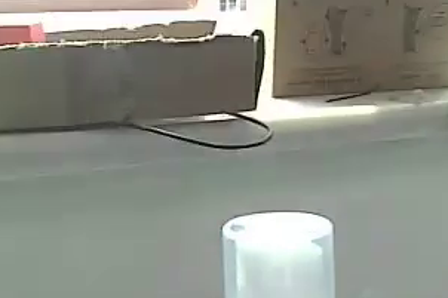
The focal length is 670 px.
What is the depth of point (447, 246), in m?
0.62
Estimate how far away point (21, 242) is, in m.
0.47
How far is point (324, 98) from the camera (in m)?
0.55
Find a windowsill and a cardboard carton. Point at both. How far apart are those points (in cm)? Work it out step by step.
Windowsill: pixel (401, 108), depth ≈ 51.7 cm
Cardboard carton: pixel (112, 71), depth ≈ 40.8 cm
Gap across the image ≈ 20.1 cm
Depth gap = 51.7 - 40.8 = 10.9 cm
Distance = sqrt(gap across the image^2 + depth gap^2) = sqrt(20.1^2 + 10.9^2) = 22.9 cm
